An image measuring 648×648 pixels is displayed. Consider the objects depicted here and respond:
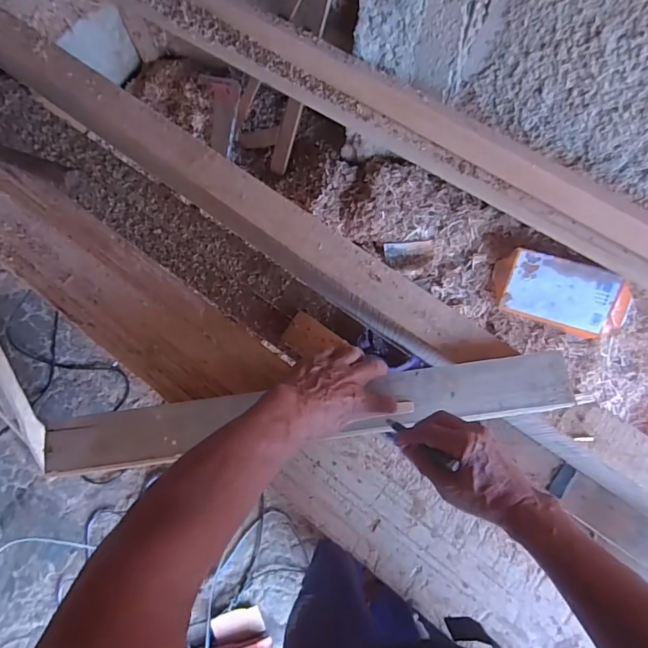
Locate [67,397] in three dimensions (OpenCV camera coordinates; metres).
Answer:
(-0.744, 0.213, 1.331)

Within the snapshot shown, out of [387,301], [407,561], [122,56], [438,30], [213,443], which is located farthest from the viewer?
[122,56]

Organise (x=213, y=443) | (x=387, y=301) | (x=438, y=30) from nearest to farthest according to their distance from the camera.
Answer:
(x=213, y=443), (x=387, y=301), (x=438, y=30)

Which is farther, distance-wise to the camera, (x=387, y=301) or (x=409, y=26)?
(x=409, y=26)

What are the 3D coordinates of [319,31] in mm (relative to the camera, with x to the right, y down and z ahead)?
(-8, -512, 807)

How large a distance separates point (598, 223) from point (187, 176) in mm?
631

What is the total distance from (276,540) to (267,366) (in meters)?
0.764

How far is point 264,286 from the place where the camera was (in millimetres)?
763

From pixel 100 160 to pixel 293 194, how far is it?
1.412 ft

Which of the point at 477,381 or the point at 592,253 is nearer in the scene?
the point at 477,381

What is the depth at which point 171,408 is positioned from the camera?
23.52 inches

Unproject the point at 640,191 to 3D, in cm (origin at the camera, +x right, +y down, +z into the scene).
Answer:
(52.1, -21.8, 75.6)

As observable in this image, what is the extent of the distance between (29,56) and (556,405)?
97.1 cm

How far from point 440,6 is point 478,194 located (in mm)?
287

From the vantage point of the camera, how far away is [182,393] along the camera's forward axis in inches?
24.59

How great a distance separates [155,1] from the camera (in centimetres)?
89.1

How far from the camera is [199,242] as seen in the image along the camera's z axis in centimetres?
79.0

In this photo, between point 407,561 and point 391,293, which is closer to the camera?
point 407,561

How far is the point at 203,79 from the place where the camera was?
1.232 meters

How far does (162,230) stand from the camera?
801 mm

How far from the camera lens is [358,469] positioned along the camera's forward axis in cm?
58.7

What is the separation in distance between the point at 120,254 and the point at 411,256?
0.606 meters

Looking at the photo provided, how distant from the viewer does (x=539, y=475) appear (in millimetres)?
667
